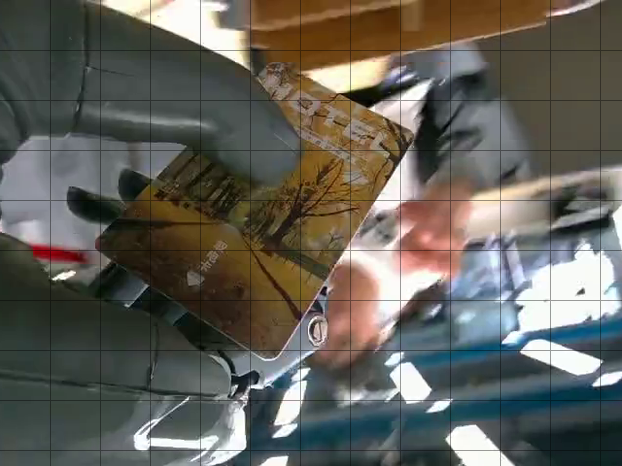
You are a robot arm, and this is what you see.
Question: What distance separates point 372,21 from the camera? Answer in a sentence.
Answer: The distance from the camera to point 372,21 is 11.0 inches.

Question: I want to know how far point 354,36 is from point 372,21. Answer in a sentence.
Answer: Between point 354,36 and point 372,21, the distance is 0.6 inches.

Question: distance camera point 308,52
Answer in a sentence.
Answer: The camera sees point 308,52 at a depth of 10.9 inches.

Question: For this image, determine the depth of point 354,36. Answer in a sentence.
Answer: Point 354,36 lies at roughly 11.0 inches from the camera.

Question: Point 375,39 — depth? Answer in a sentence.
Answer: The depth of point 375,39 is 11.0 inches.

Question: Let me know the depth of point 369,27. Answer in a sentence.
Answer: Seen from the camera, point 369,27 lies at a depth of 11.0 inches.

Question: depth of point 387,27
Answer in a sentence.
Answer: Point 387,27 appears at a camera distance of 11.0 inches.

